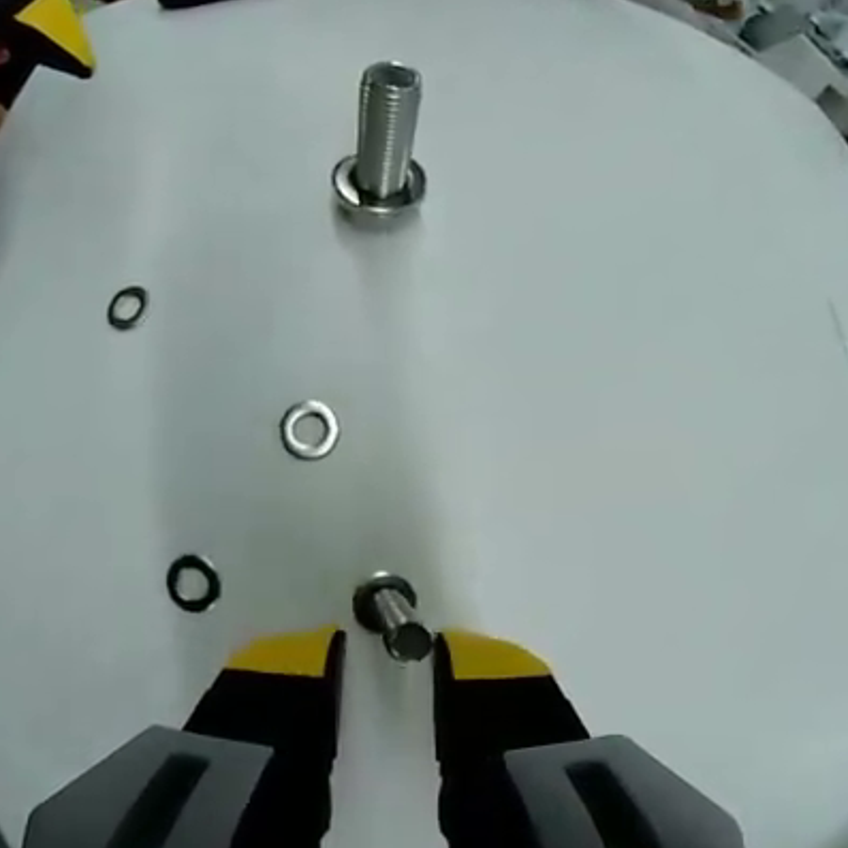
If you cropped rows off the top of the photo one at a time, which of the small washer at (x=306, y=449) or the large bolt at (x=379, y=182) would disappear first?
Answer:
the large bolt
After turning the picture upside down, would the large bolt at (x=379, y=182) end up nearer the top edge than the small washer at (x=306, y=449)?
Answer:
no
